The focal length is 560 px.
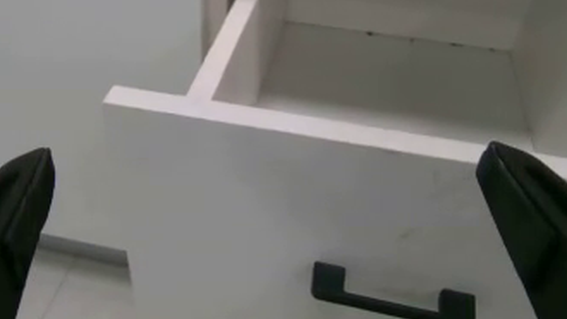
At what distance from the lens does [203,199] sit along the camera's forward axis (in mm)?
339

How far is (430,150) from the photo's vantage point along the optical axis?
301 millimetres

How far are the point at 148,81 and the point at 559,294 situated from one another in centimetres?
51.2

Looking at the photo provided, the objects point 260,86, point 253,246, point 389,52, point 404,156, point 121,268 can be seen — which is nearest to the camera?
point 404,156

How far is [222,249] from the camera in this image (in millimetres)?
364

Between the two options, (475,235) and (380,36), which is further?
(380,36)

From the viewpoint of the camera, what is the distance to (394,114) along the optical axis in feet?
2.014

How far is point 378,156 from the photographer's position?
302 mm

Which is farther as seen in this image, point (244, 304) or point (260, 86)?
point (260, 86)

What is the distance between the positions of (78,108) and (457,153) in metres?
0.442

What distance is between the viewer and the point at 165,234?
0.363 m

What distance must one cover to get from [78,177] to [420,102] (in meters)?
0.412

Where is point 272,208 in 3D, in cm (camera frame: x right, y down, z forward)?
(-0.7, 3.0, 33.4)

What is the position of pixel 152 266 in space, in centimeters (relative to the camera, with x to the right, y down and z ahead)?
(-9.4, 7.7, 38.6)

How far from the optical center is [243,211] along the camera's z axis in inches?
13.38

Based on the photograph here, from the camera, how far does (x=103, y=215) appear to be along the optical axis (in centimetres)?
70.3

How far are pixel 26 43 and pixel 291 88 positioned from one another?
28.5 cm

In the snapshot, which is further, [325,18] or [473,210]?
[325,18]

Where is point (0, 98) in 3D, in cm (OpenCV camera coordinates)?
(-32.2, -6.9, 61.1)

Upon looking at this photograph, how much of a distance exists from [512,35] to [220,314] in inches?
20.23

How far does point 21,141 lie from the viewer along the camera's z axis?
64.6 centimetres

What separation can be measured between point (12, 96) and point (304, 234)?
42.8cm

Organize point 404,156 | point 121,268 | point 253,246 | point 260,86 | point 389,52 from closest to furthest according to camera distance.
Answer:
point 404,156, point 253,246, point 260,86, point 389,52, point 121,268
